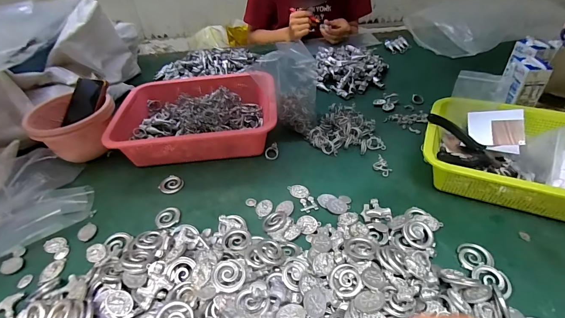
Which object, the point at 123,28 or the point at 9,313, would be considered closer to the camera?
the point at 9,313

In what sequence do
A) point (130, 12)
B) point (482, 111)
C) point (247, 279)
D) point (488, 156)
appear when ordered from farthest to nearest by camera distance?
point (130, 12), point (482, 111), point (488, 156), point (247, 279)

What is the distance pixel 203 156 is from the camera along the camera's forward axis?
0.559 metres

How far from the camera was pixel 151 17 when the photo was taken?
1.727 metres

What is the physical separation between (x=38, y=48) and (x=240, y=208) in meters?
0.527

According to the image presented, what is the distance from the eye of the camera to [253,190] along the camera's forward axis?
1.663 ft

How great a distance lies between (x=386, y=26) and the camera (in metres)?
1.884

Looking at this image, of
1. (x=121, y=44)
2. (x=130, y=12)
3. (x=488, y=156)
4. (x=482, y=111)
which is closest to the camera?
(x=488, y=156)

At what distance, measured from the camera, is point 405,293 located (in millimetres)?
336

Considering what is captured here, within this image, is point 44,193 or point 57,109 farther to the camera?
point 57,109

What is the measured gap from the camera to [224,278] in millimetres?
358

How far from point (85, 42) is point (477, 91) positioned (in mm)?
775

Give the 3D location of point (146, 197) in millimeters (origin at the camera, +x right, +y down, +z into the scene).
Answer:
(-225, 63, 502)

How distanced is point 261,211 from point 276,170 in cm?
9.3

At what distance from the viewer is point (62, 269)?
0.415 meters

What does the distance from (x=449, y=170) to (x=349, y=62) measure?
424mm

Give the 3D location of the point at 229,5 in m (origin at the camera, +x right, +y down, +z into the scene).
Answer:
(-0.310, -0.895, 1.760)

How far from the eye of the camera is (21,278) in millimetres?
408

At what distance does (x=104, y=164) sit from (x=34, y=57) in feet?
0.842

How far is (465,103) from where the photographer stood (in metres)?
0.521

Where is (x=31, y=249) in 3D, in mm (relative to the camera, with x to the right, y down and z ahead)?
(-368, 133, 443)

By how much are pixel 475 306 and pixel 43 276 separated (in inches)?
20.77

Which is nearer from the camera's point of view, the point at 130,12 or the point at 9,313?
the point at 9,313
